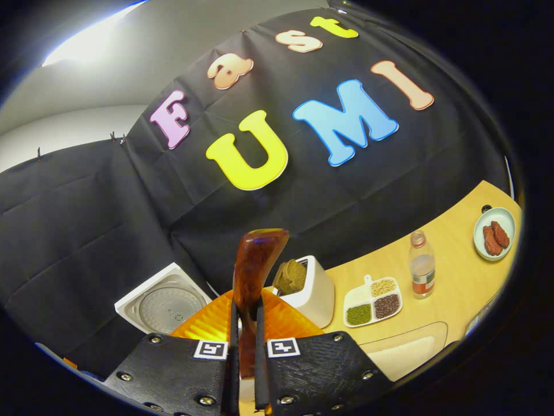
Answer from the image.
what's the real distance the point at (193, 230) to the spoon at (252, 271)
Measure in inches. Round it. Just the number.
41
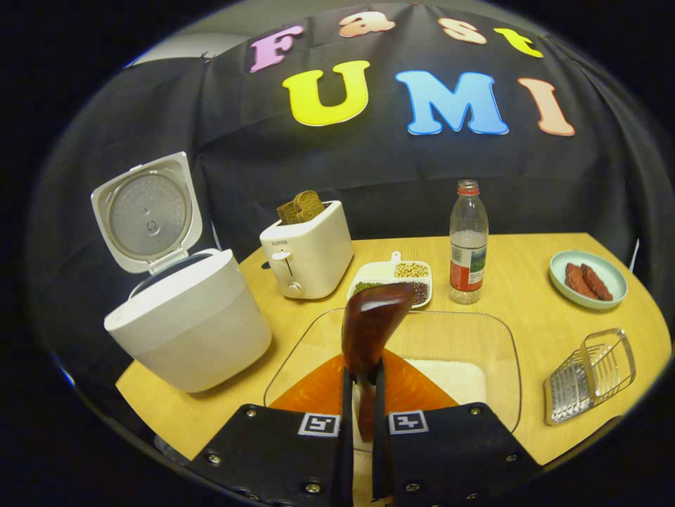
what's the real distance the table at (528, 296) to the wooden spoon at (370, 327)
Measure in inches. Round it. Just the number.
17
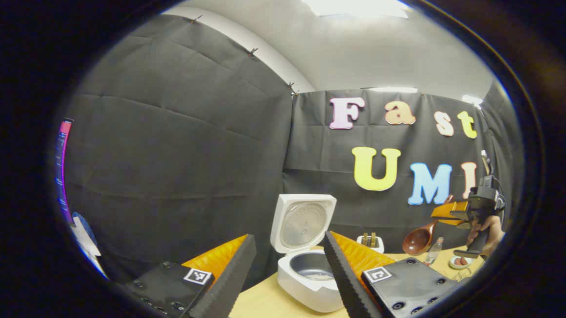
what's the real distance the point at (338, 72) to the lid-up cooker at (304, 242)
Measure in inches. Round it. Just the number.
118
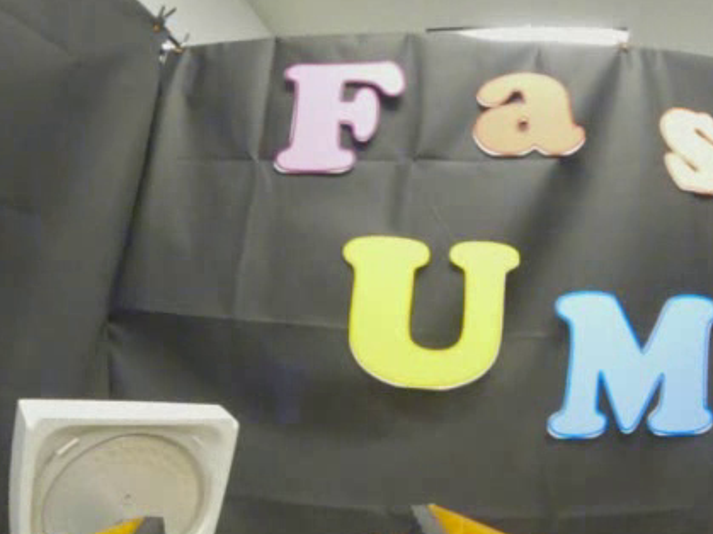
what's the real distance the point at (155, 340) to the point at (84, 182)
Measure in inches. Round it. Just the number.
17
